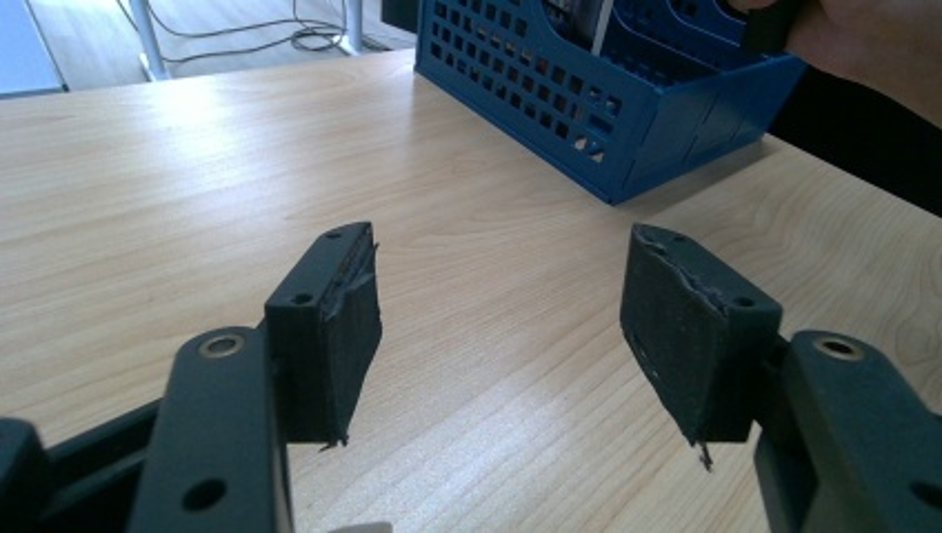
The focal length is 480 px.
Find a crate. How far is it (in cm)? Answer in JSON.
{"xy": [629, 114], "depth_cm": 31.8}
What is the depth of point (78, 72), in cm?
151.2
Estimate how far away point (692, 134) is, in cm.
36.8
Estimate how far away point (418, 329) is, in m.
0.245
